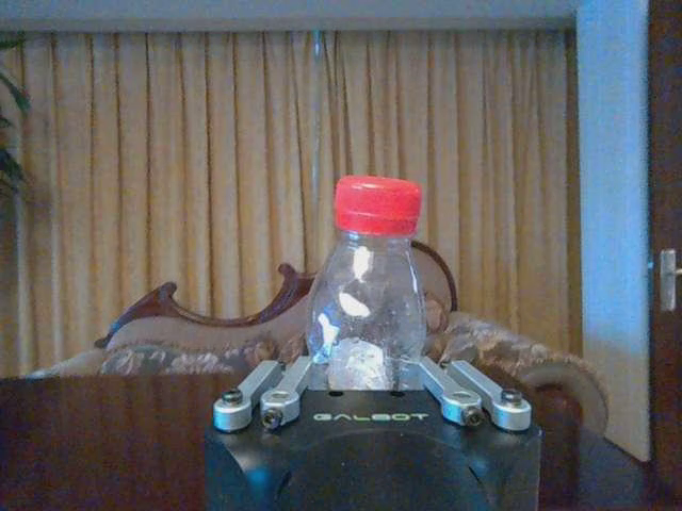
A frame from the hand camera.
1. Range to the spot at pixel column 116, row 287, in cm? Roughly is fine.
Its depth is about 250 cm.
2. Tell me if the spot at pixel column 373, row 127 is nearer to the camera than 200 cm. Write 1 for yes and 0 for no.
0
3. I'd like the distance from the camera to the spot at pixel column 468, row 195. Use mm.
Close to 2576 mm.
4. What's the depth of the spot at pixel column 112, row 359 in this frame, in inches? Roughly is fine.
Roughly 66 in.
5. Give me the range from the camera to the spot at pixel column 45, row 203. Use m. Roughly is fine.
I'd say 2.46 m.
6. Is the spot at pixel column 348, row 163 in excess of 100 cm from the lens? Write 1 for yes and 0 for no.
1
